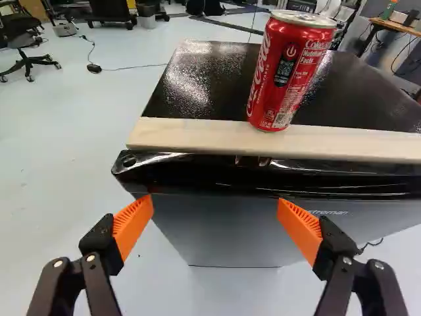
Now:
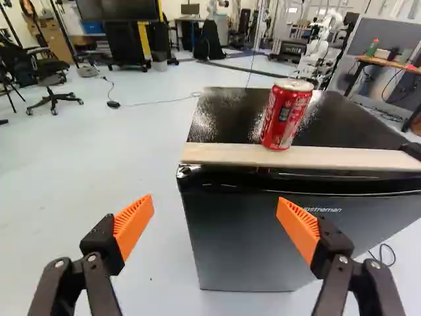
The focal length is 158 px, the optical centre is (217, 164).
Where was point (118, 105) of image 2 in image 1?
[99, 69]
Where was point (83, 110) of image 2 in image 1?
[61, 76]
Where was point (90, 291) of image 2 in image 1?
on the gripper
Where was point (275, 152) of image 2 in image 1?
[267, 134]
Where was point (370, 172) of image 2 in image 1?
[394, 165]
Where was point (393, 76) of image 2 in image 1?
[407, 44]
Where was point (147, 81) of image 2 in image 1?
[132, 41]
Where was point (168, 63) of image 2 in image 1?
[157, 19]
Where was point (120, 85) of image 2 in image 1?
[102, 46]
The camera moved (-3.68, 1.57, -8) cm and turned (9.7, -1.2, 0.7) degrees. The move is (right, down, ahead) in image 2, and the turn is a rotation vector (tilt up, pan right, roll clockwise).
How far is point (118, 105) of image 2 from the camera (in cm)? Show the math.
Match in image 1: (99, 69)
Lens distortion: small
With the camera's turn undone = (99, 69) rotated by (-9.7, 1.2, -0.7) degrees = (112, 105)
Disparity in x = 112 − 118 = -6 px, too small to triangulate
Depth ≈ 218.4 cm
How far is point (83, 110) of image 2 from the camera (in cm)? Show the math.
Match in image 1: (61, 76)
Lens distortion: too large to triangulate
Depth ≈ 209.0 cm
